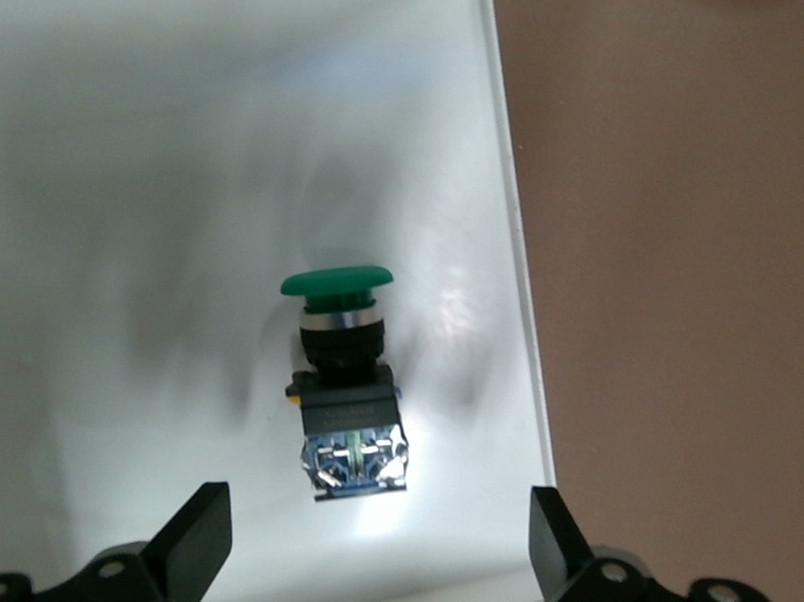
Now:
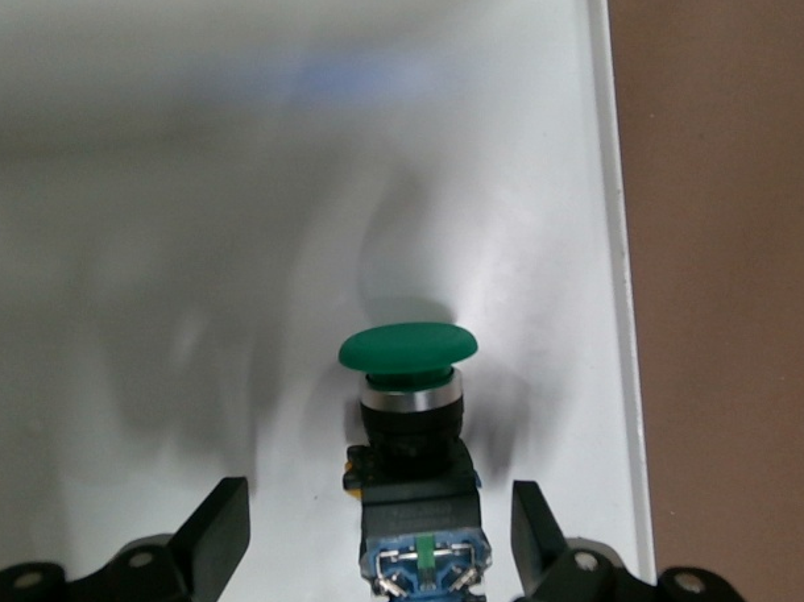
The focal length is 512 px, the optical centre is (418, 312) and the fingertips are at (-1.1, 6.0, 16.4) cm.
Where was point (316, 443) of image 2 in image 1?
[268, 369]
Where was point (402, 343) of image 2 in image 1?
[332, 276]
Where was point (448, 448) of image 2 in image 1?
[373, 364]
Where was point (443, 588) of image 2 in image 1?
[370, 478]
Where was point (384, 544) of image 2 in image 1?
[320, 440]
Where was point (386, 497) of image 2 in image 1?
[320, 401]
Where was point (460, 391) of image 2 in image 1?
[381, 315]
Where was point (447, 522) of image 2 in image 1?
[370, 421]
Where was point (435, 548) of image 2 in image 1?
[362, 445]
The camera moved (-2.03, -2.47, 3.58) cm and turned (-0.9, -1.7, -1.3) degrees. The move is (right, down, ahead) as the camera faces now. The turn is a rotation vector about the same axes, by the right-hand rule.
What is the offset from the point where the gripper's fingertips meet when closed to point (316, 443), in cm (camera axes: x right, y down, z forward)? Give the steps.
Match in image 1: (268, 369)
Lens distortion: small
Without the rotation = (268, 369) rotated by (0.9, 1.7, 1.3) degrees = (283, 357)
Parallax in y = 357 - 443 = -86 px
Pixels from centre = 357 - 312 = 45 px
Depth = (focal length * move down - pixels from centre * move ahead) / parallax = (512 * (-2.47) - 45 * 3.58) / (-86) = (-1264.64 - 161.1) / (-86) = -1425.74 / (-86) = 16.6 cm
Right of the camera = (x - centre x) * depth / focal length = (316 - 418) * 16.6 / 512 = -3.3 cm
Down from the camera = (y - centre y) * depth / focal length = (443 - 312) * 16.6 / 512 = 4.2 cm
Offset = (right, down, depth) - fingertips = (-3.3, 4.2, 16.6) - (-1.1, 6.0, 16.4) = (-2.2, -1.8, 0.2) cm
Would the fingertips close on that exact spot? maybe
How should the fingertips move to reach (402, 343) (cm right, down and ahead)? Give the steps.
Match in image 1: (332, 276)
Lens distortion: small
Without the rotation = (332, 276) rotated by (0.9, 1.7, 1.3) degrees = (348, 266)
Parallax in y = 266 - 343 = -77 px
Pixels from centre = 266 - 312 = -46 px
Depth = (focal length * move down - pixels from centre * move ahead) / parallax = (512 * (-2.47) - (-46) * 3.58) / (-77) = (-1264.64 - (-164.68)) / (-77) = -1099.96 / (-77) = 14.3 cm
Right of the camera = (x - centre x) * depth / focal length = (402 - 418) * 14.3 / 512 = -0.4 cm
Down from the camera = (y - centre y) * depth / focal length = (343 - 312) * 14.3 / 512 = 0.9 cm
Offset = (right, down, depth) - fingertips = (-0.4, 0.9, 14.3) - (-1.1, 6.0, 16.4) = (0.7, -5.1, -2.1) cm
Would the fingertips close on that exact spot? no
